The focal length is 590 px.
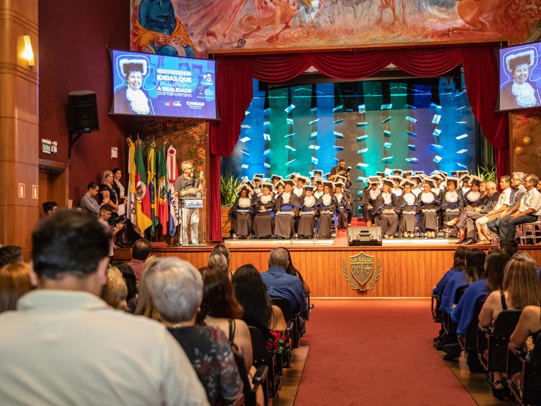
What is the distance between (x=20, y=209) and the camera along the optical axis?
7003mm

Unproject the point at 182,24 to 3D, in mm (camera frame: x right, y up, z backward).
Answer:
(-1725, 3508, -11506)

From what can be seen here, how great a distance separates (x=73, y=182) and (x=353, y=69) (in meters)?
5.70

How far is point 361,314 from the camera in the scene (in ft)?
25.0

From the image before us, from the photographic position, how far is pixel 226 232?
12503 millimetres

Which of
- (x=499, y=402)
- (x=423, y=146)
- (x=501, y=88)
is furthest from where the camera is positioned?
(x=423, y=146)

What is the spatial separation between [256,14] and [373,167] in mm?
6408

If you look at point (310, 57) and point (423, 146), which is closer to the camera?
point (310, 57)

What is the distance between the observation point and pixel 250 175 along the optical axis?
1647 cm

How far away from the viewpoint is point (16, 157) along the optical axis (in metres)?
6.94

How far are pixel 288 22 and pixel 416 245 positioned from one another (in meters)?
5.17

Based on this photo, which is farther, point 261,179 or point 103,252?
point 261,179

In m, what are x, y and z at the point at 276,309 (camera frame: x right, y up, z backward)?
(0.04, -0.68, -3.72)

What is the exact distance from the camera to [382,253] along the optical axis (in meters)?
8.91

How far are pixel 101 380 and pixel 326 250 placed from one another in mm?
8001

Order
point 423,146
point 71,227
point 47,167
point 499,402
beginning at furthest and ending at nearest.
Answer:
point 423,146 > point 47,167 > point 499,402 > point 71,227

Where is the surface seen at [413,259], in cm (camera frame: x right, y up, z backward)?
(217, -86, -888)

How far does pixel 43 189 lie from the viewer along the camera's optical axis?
27.7 ft

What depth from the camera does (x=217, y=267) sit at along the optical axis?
114 inches

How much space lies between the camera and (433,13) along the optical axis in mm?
11122

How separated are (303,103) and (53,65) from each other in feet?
30.3

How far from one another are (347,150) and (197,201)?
7.13 meters

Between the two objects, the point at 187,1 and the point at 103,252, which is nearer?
the point at 103,252
